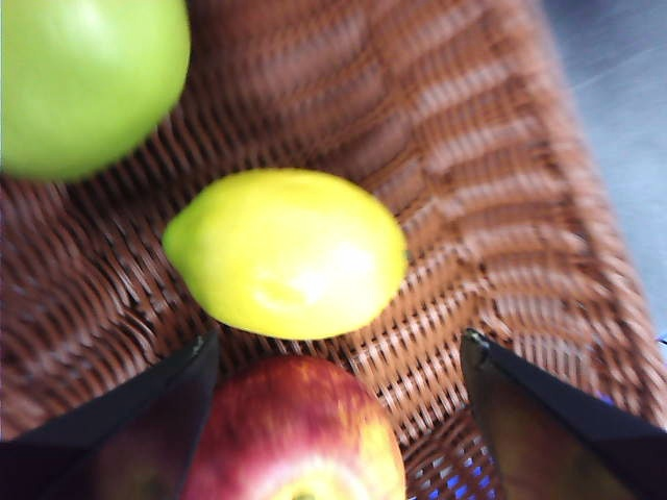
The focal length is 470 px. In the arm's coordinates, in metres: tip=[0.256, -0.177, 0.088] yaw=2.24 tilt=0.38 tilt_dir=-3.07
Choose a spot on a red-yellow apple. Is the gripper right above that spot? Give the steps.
Red-yellow apple: pixel (297, 431)
Where the gripper would land: (327, 331)
Error right in the image ~ -0.012 m
Error up in the image ~ -0.026 m
Image right, in the arm's axes = (cos(yaw), sin(yaw)) = (cos(2.24), sin(2.24)) = (-0.620, 0.784)
Image up, in the arm's axes = (-sin(yaw), cos(yaw)) = (-0.784, -0.620)
Move = error right * image right + error up * image up = -0.012 * (-0.620, 0.784) + (-0.026) * (-0.784, -0.620) = (0.028, 0.007) m
Goal = tip + move = (0.256, -0.177) + (0.028, 0.007) = (0.284, -0.170) m
Length of the move = sqrt(0.028**2 + 0.007**2) = 0.029 m
Lined up (within 0.02 m)? 0.029 >= 0.02, so no
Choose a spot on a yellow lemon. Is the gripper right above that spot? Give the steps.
Yellow lemon: pixel (287, 254)
Where the gripper would land: (327, 331)
Error right in the image ~ -0.013 m
Error up in the image ~ 0.026 m
Image right, in the arm's axes = (cos(yaw), sin(yaw)) = (cos(2.24), sin(2.24)) = (-0.620, 0.784)
Image up, in the arm's axes = (-sin(yaw), cos(yaw)) = (-0.784, -0.620)
Move = error right * image right + error up * image up = -0.013 * (-0.620, 0.784) + 0.026 * (-0.784, -0.620) = (-0.012, -0.026) m
Goal = tip + move = (0.256, -0.177) + (-0.012, -0.026) = (0.244, -0.203) m
Length of the move = sqrt((-0.012)**2 + (-0.026)**2) = 0.029 m
Lined up (within 0.02 m)? 0.029 >= 0.02, so no
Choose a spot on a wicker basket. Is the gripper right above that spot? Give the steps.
Wicker basket: pixel (468, 156)
Where the gripper would land: (327, 331)
Error right in the image ~ 0.064 m
Error up in the image ~ 0.062 m
Image right, in the arm's axes = (cos(yaw), sin(yaw)) = (cos(2.24), sin(2.24)) = (-0.620, 0.784)
Image up, in the arm's axes = (-sin(yaw), cos(yaw)) = (-0.784, -0.620)
Move = error right * image right + error up * image up = 0.064 * (-0.620, 0.784) + 0.062 * (-0.784, -0.620) = (-0.088, 0.012) m
Goal = tip + move = (0.256, -0.177) + (-0.088, 0.012) = (0.168, -0.165) m
Length of the move = sqrt((-0.088)**2 + 0.012**2) = 0.089 m
Lined up (within 0.02 m)? 0.089 >= 0.02, so no
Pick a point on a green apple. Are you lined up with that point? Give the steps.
Green apple: pixel (90, 78)
Where the gripper would land: (327, 331)
Error right in the image ~ -0.063 m
Error up in the image ~ 0.072 m
Image right, in the arm's axes = (cos(yaw), sin(yaw)) = (cos(2.24), sin(2.24)) = (-0.620, 0.784)
Image up, in the arm's axes = (-sin(yaw), cos(yaw)) = (-0.784, -0.620)
Move = error right * image right + error up * image up = -0.063 * (-0.620, 0.784) + 0.072 * (-0.784, -0.620) = (-0.017, -0.094) m
Goal = tip + move = (0.256, -0.177) + (-0.017, -0.094) = (0.239, -0.271) m
Length of the move = sqrt((-0.017)**2 + (-0.094)**2) = 0.096 m
Lined up (within 0.02 m)? 0.096 >= 0.02, so no
